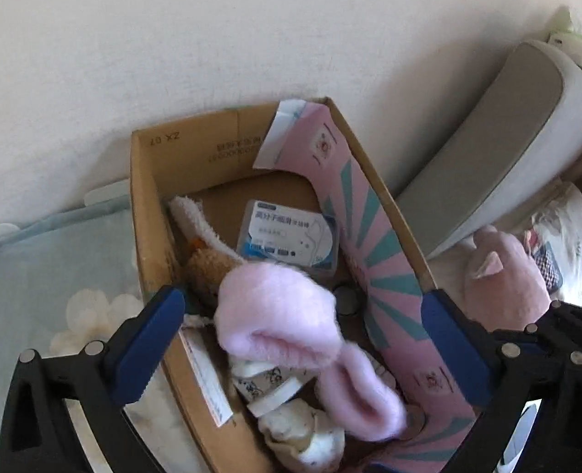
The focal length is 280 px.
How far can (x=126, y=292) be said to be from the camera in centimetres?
24.5

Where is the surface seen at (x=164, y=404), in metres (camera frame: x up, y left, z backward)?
(-0.156, 0.118, -0.206)

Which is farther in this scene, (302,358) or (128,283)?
(128,283)

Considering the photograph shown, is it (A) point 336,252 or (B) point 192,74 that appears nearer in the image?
(B) point 192,74

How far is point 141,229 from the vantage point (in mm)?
154

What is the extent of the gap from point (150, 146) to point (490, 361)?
254 mm

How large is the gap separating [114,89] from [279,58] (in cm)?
13.7

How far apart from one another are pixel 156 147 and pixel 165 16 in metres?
0.110

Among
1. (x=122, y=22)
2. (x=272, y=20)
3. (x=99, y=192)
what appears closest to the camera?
(x=122, y=22)

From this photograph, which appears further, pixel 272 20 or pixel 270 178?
pixel 270 178

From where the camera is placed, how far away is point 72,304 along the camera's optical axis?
0.225 metres

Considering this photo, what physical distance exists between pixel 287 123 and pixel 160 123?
0.117 m

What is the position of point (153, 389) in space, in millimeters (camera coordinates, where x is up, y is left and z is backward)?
(-143, 129, -210)

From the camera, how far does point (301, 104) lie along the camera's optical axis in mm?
234

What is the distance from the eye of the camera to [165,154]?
0.721 feet

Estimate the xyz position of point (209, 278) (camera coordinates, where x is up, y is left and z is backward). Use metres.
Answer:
(-0.033, 0.063, -0.209)

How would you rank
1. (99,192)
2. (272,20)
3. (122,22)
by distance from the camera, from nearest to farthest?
(122,22) → (272,20) → (99,192)

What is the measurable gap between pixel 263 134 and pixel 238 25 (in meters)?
0.109

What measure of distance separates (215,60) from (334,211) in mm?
174

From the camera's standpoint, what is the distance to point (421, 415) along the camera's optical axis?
7.61 inches

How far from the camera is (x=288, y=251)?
0.253m

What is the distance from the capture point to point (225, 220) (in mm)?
279

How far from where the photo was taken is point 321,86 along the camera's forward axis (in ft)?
0.784
